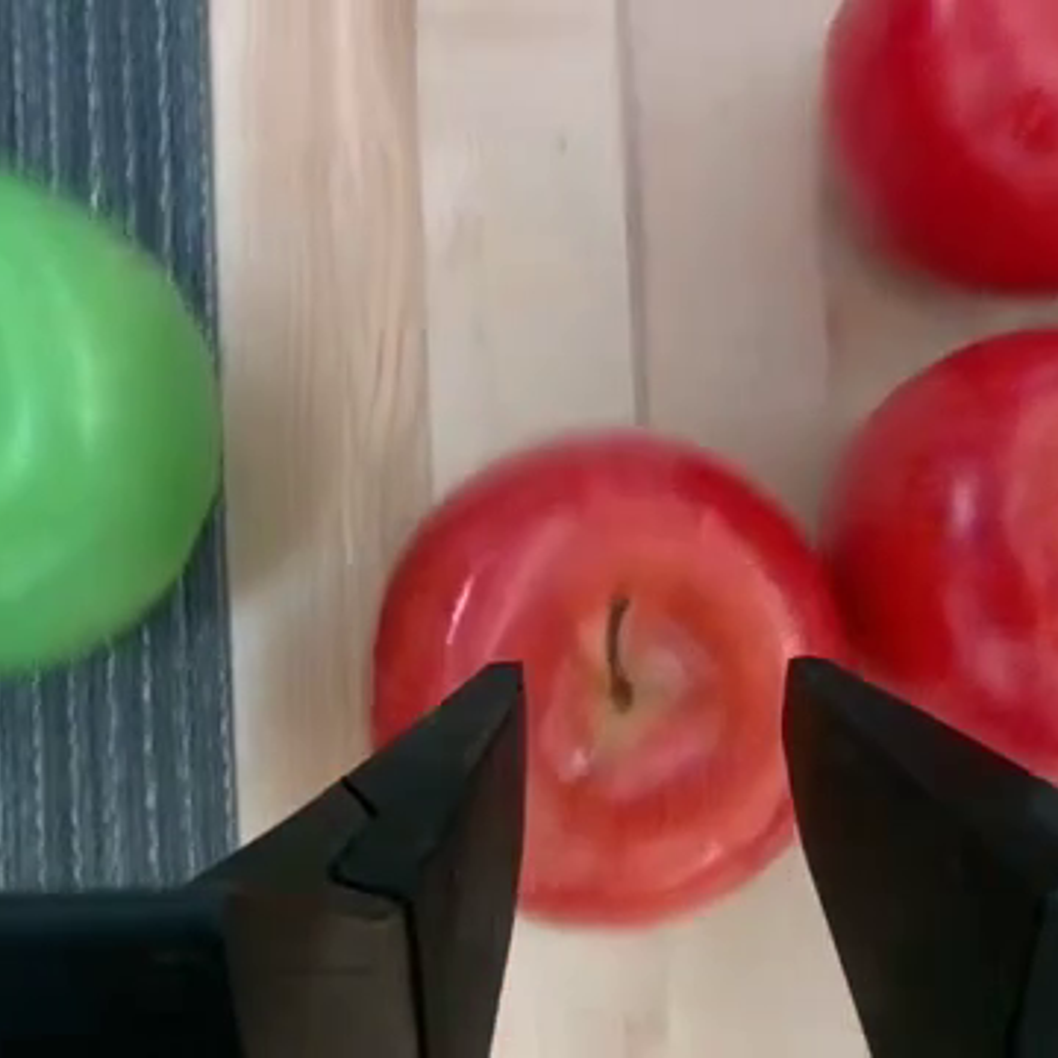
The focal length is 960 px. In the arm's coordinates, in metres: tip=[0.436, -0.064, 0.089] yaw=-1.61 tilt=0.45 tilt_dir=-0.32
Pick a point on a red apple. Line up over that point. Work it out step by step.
Red apple: at (603, 677)
Spot straight below the gripper: (616, 689)
Error right in the picture ≈ -0.002 m
Error up in the picture ≈ 0.002 m
Picture right, in the arm's axes = (cos(yaw), sin(yaw)) = (cos(-1.61), sin(-1.61)) = (-0.039, -0.999)
Picture up, in the arm's axes = (-sin(yaw), cos(yaw)) = (0.999, -0.039)
Move = error right × picture right + error up × picture up = -0.002 × (-0.039, -0.999) + 0.002 × (0.999, -0.039) = (0.002, 0.002) m
New position = tip + move = (0.436, -0.064) + (0.002, 0.002) = (0.438, -0.062) m
Length of the move = √(0.002² + 0.002²) = 0.003 m
Lined up already (within 0.02 m)? 0.003 < 0.02, so yes
